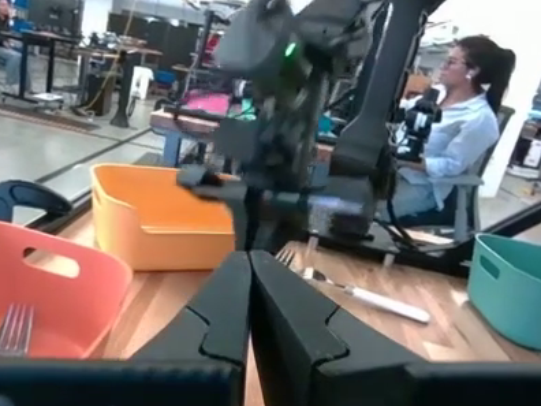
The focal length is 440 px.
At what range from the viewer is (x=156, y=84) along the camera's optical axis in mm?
5171

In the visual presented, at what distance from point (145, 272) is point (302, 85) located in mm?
248

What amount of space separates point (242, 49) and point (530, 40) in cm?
523.0

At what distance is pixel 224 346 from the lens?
0.201ft

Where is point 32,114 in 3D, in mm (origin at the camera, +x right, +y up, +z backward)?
(-2785, 1039, -4822)

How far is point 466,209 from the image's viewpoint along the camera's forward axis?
1707 millimetres

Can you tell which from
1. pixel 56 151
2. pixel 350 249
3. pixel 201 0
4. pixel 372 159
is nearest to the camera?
pixel 372 159

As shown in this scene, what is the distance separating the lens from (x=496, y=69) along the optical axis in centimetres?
166.7

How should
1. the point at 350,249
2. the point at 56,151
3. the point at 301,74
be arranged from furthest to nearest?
the point at 56,151 → the point at 350,249 → the point at 301,74

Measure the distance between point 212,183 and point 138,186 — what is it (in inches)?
7.92

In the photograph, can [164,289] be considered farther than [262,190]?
Yes

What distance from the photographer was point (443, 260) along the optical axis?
66.0 centimetres

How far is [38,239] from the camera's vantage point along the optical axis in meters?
0.31

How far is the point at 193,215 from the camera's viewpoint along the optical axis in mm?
607

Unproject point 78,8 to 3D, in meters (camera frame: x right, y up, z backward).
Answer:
(-2.272, 2.304, -4.928)

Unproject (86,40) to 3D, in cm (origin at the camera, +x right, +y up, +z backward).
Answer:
(-222.7, 197.5, -507.0)

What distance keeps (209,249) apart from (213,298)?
405 millimetres

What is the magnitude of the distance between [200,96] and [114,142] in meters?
2.65

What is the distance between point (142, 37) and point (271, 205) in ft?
17.43

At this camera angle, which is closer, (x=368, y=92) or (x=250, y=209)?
(x=250, y=209)

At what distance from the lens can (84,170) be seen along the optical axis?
11.088ft

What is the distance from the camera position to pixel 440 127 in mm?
1684
